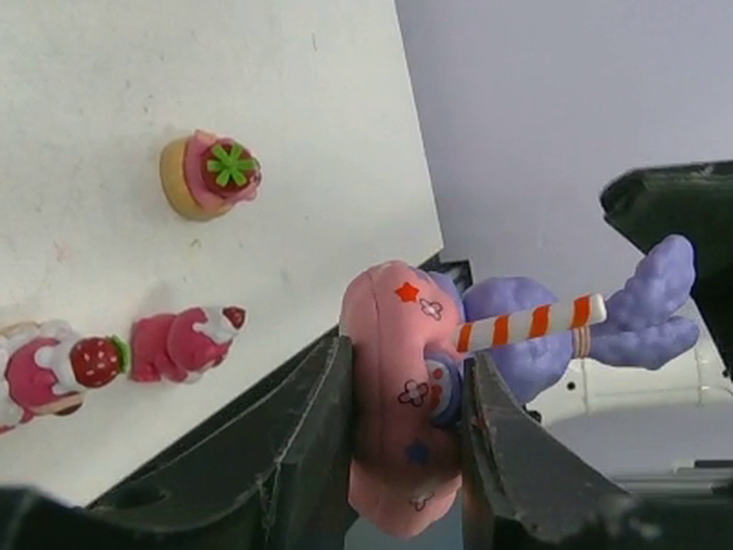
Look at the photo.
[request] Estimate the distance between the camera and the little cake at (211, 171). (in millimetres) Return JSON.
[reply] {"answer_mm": 417}
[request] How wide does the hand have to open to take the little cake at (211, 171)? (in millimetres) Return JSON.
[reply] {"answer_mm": 57}
